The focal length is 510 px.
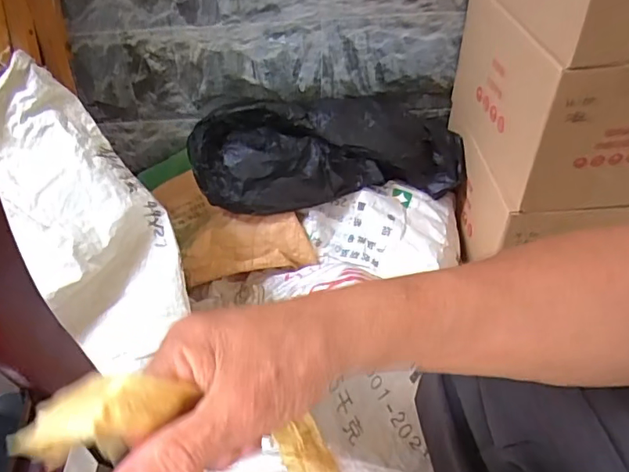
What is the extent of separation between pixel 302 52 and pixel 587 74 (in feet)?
1.764

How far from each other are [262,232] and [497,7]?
534mm

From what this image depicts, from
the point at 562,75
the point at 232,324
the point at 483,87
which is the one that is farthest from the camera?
the point at 483,87

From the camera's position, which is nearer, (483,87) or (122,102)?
(483,87)

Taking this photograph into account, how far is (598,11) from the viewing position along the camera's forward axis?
0.646 m

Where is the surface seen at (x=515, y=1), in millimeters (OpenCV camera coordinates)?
(293, -345, 792)

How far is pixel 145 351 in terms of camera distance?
64.6cm

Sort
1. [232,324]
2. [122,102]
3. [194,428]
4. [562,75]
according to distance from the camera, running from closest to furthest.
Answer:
1. [194,428]
2. [232,324]
3. [562,75]
4. [122,102]

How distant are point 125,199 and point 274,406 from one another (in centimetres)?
57.4

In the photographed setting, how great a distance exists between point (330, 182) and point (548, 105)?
0.389 m

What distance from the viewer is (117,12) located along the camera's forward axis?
91.0 centimetres

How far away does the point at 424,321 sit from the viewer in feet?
0.843

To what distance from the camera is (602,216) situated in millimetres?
863

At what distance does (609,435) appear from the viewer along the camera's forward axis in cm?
32.2

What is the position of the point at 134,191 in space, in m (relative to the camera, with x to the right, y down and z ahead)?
(-0.264, -0.065, 0.723)

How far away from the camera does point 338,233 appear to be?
39.17 inches

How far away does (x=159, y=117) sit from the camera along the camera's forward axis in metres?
1.084

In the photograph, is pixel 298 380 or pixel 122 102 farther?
pixel 122 102

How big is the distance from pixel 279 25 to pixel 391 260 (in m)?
0.498

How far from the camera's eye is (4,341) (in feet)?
1.065

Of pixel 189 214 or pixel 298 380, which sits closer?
pixel 298 380

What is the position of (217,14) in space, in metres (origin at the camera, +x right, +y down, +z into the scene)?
(-0.182, -0.408, 0.936)

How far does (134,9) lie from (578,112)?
0.744m
